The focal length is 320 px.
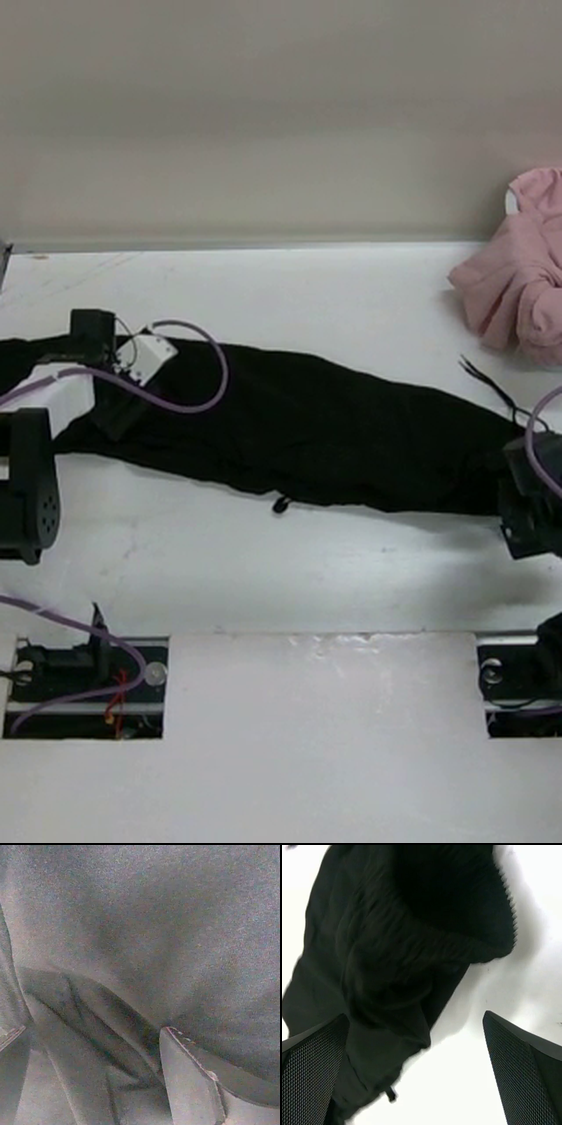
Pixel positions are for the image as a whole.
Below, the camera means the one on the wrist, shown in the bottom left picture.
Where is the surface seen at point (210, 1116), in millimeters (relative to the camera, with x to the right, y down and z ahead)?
(18, 34, 83)

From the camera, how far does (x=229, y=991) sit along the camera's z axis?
128 millimetres

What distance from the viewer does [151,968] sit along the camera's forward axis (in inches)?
5.39

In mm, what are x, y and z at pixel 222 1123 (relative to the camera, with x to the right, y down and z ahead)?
(19, 32, 74)

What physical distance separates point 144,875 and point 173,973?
40mm

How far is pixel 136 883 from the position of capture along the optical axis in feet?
0.411

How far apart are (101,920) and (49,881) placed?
27mm

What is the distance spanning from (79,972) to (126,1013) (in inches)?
1.13

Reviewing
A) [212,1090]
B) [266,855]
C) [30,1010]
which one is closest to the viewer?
[212,1090]

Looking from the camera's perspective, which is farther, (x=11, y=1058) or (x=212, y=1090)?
(x=11, y=1058)

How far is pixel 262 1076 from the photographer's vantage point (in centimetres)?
13.6

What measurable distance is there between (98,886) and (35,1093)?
120mm

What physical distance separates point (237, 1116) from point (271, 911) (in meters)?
0.078

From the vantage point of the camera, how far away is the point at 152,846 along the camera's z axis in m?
0.119

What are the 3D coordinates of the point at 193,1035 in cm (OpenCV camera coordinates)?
(2.3, 2.2, 13.9)

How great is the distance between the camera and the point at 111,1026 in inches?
5.74

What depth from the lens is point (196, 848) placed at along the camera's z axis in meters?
0.116

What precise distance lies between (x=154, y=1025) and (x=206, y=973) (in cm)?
3.4

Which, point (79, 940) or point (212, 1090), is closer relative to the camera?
point (212, 1090)

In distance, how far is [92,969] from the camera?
141 millimetres

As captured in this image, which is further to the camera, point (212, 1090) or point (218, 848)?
point (218, 848)

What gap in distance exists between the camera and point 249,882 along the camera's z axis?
0.117 metres

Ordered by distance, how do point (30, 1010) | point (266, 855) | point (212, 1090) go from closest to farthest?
point (212, 1090) → point (266, 855) → point (30, 1010)
